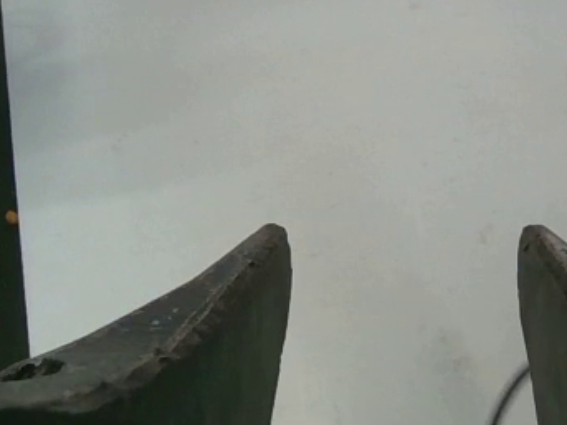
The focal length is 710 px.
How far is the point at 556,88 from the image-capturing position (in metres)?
0.399

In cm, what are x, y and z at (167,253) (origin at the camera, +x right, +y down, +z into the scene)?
(-4.9, 1.8, 33.3)

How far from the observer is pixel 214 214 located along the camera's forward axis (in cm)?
34.6

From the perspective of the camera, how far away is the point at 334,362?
0.304m

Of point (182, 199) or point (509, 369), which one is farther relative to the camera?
point (182, 199)

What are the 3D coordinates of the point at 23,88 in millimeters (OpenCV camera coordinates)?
(-130, -65, 387)

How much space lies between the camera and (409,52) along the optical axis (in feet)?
1.351

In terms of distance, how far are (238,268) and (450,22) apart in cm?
35.3

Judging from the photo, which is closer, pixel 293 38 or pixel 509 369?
pixel 509 369

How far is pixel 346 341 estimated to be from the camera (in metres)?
0.310

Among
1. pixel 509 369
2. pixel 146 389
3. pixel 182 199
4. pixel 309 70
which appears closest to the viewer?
pixel 146 389

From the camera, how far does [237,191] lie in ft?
1.159

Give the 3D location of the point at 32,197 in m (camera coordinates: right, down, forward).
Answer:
(-0.112, -0.008, 0.349)

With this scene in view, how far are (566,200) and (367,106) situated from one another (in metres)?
0.118

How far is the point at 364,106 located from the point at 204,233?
0.115 metres

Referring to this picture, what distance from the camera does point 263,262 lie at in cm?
12.5

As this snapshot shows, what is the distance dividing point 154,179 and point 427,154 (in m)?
0.137

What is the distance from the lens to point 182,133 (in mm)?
373

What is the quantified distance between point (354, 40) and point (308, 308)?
177mm

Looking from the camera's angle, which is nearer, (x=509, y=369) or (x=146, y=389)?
(x=146, y=389)

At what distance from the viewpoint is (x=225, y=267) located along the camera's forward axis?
0.122 m

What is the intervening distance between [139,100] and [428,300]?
0.183 m

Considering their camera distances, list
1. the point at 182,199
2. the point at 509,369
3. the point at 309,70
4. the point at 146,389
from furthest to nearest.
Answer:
the point at 309,70
the point at 182,199
the point at 509,369
the point at 146,389
